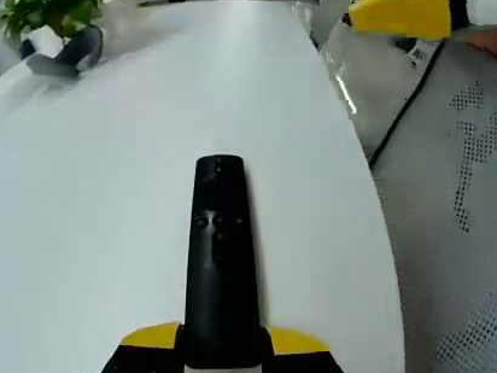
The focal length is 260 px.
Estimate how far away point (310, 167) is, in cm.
20.6
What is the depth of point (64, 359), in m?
0.110
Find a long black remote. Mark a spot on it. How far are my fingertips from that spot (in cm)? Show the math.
Where the fingertips would meet: at (221, 295), depth ≈ 12.4 cm
Long black remote: at (222, 334), depth ≈ 10.0 cm
Ahead = object depth − fingertip depth = 10.0 − 12.4 = -2.4 cm
Right of the fingertips ≈ 0.1 cm
Down from the fingertips ≈ 0.9 cm
Distance = √(ahead² + right² + down²) = √((-2.4)² + 0.1² + 0.9²) = 2.6 cm
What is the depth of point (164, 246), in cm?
16.2
